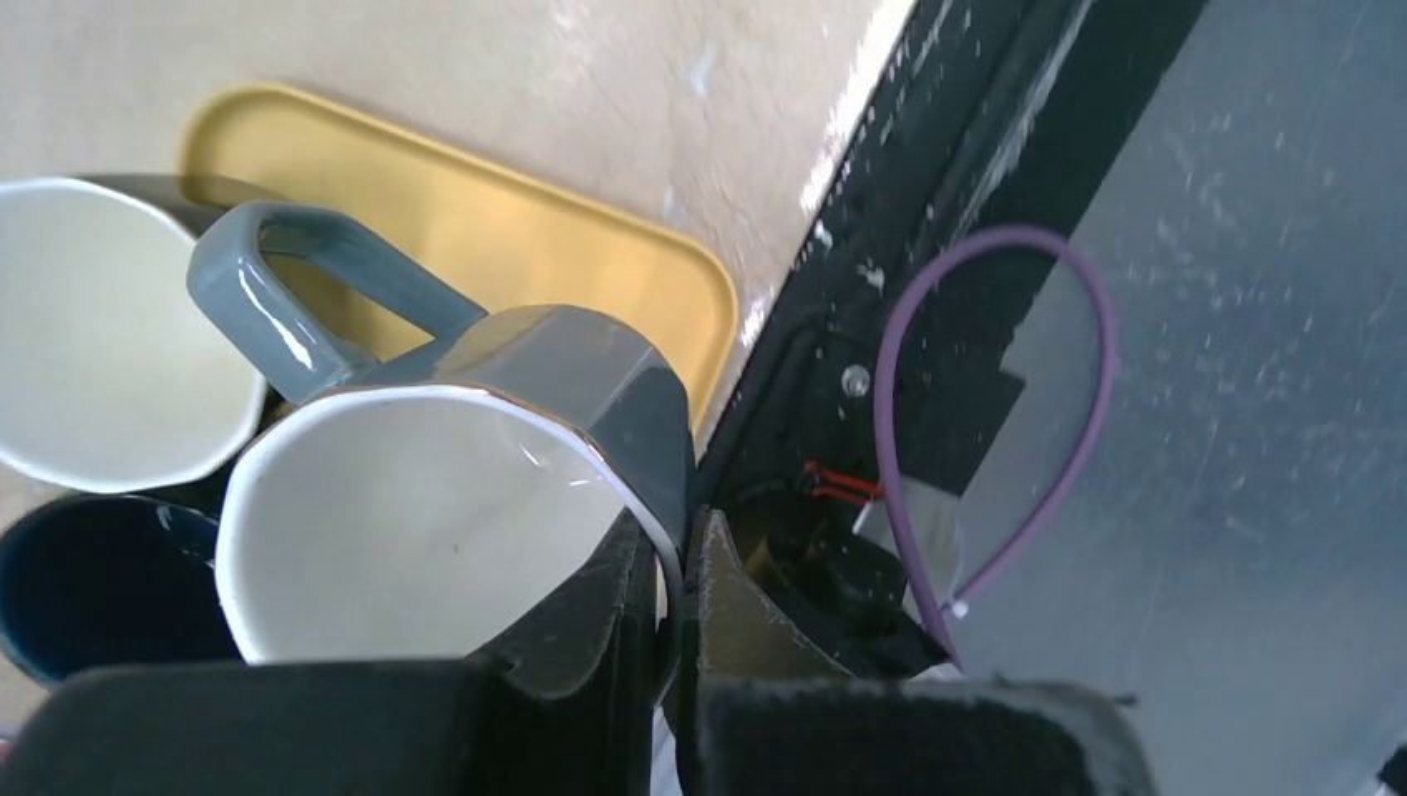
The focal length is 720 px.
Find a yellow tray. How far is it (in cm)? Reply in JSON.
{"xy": [515, 239], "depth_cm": 29.4}
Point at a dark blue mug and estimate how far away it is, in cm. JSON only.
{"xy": [110, 601], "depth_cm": 26.1}
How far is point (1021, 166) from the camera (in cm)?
30.6
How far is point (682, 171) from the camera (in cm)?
29.5
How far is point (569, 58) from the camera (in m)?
0.276
